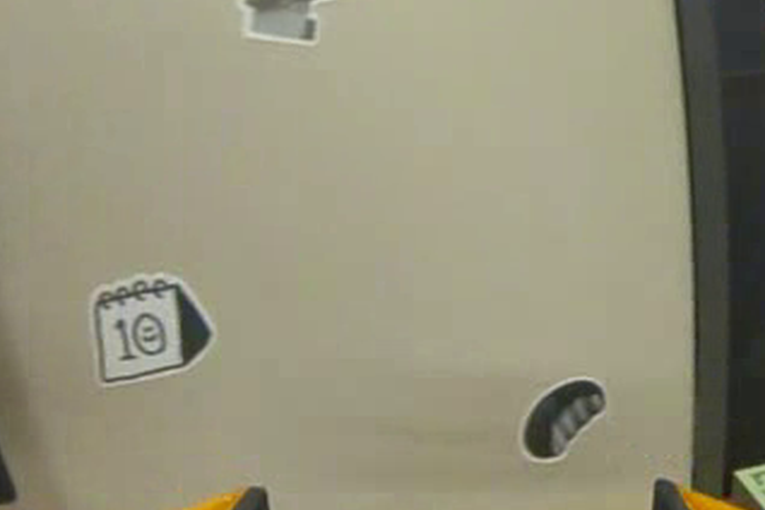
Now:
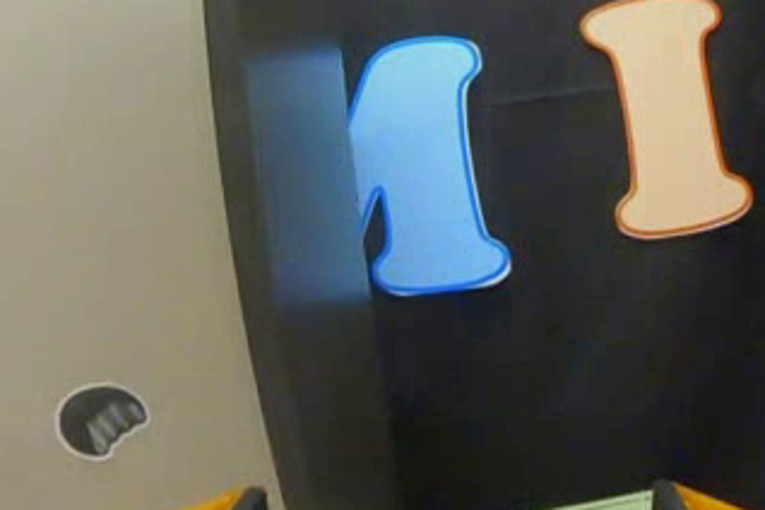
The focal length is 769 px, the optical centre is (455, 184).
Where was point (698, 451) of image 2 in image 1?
out of view
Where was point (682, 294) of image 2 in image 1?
out of view
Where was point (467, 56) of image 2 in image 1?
hidden
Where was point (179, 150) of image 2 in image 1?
[662, 128]
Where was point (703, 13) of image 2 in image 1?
out of view
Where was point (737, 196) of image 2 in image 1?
out of view
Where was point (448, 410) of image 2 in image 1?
hidden
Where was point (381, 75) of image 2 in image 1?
hidden
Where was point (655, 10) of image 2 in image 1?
out of view
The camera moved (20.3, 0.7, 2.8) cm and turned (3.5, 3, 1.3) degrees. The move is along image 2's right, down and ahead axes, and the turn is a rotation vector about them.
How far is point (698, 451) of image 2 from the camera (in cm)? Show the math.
In image 1: out of view, so can't triangulate
Estimated depth ≈ 93.3 cm
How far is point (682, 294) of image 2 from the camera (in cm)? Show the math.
In image 1: out of view, so can't triangulate
Estimated depth ≈ 94.6 cm
